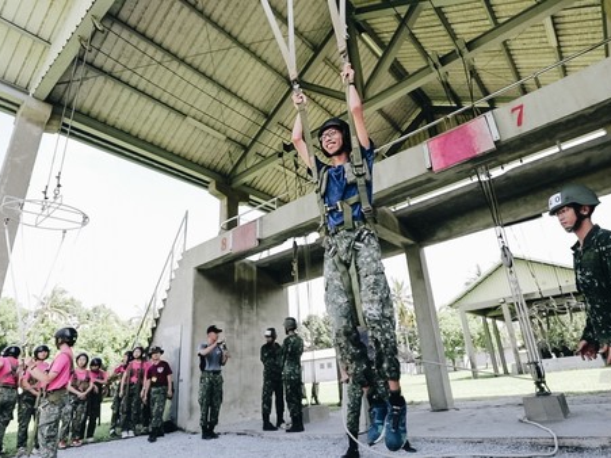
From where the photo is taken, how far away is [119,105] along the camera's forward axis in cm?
1019

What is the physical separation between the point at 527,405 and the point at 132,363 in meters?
7.91

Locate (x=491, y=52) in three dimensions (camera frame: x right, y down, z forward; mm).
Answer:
(5487, -5216, 10634)

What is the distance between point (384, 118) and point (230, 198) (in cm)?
667

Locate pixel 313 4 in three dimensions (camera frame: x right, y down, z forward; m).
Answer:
(0.23, -6.08, 9.97)

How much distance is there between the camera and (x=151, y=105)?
10542 millimetres

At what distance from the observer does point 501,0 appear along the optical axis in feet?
28.7

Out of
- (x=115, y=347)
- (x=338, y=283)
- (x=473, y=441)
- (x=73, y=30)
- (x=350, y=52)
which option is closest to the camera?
(x=338, y=283)

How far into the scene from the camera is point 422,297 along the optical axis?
27.5 ft

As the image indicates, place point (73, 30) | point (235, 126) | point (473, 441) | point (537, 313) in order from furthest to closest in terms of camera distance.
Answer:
1. point (537, 313)
2. point (235, 126)
3. point (73, 30)
4. point (473, 441)

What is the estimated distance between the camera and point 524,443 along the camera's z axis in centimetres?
364

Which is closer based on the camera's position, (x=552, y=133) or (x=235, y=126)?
(x=552, y=133)

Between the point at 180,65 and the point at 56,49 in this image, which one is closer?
the point at 56,49

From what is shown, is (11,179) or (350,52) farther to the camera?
(350,52)

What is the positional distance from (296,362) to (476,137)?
4828 millimetres

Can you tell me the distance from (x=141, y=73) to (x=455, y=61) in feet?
27.1

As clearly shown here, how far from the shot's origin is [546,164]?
6186 millimetres

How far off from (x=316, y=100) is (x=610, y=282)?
37.8 ft

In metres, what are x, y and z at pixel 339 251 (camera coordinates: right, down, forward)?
(0.24, 0.16, 2.55)

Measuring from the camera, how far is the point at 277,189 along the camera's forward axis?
14.7 metres

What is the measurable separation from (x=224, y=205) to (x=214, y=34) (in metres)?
5.49

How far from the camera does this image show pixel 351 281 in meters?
2.49

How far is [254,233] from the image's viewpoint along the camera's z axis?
7.87 metres
